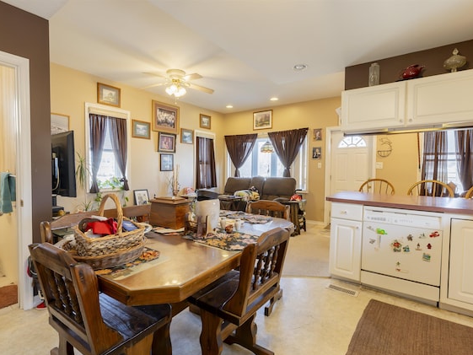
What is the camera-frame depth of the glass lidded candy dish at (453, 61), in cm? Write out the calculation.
Edges: (448, 72), (464, 55)
Actual span parallel to the image plane ~ 22.6 cm
Span in the image = sqrt((464 - 448)**2 + (72 - 55)**2) = 23 px
Focal length ~ 240 px
Depth = focal length * actual span / span in the image = 240 * 22.6 / 23 = 235.8 cm
